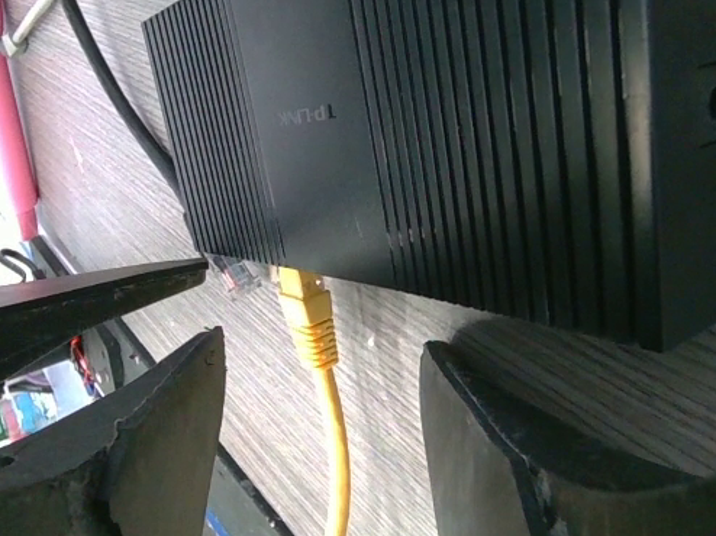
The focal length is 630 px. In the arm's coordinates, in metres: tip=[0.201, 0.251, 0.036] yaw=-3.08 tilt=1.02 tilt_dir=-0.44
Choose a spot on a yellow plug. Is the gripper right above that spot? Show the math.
Yellow plug: at (306, 312)
Spot straight below the gripper: (394, 318)
Gap right in the picture ≈ -0.016 m
Gap up in the picture ≈ 0.000 m
Picture right, in the arm's axes = (cos(yaw), sin(yaw)) = (cos(-3.08), sin(-3.08)) = (-0.998, -0.062)
Picture up, in the arm's axes = (-sin(yaw), cos(yaw)) = (0.062, -0.998)
Move = gap right × picture right + gap up × picture up = -0.016 × (-0.998, -0.062) + 0.000 × (0.062, -0.998) = (0.016, 0.001) m
New position = tip + move = (0.201, 0.251) + (0.016, 0.001) = (0.217, 0.252) m
Length of the move = √(0.016² + 0.001²) = 0.016 m
Lined up (within 0.02 m)? 0.016 < 0.02, so yes
